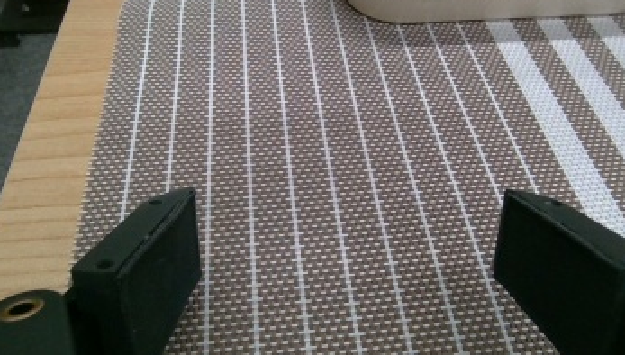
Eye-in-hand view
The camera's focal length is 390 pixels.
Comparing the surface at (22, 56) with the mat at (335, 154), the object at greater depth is the surface at (22, 56).
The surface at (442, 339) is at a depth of 3.9 inches.
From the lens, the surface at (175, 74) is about 5.8 inches away.
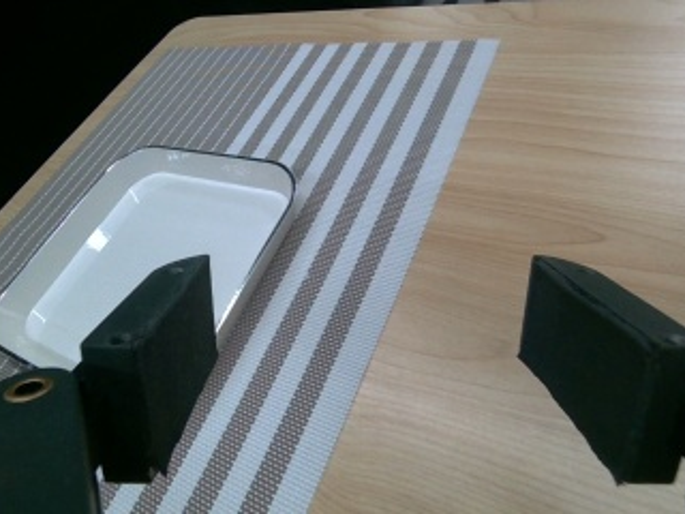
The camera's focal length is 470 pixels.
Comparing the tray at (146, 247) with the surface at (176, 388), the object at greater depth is the tray at (146, 247).
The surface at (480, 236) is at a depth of 8.6 inches.
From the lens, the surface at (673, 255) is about 7.4 inches away.
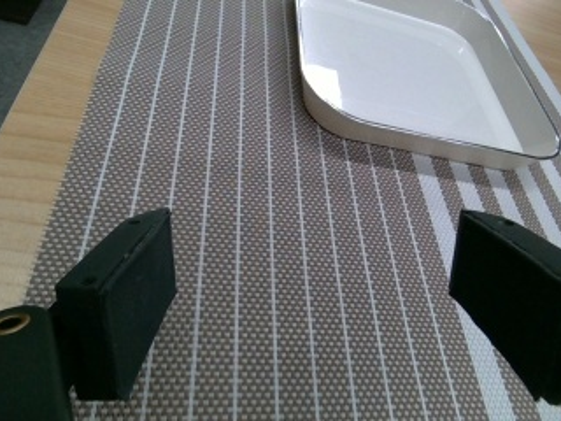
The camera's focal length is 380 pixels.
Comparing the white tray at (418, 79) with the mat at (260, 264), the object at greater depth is the white tray.
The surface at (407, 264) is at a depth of 6.2 inches.
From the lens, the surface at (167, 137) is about 6.2 inches away.
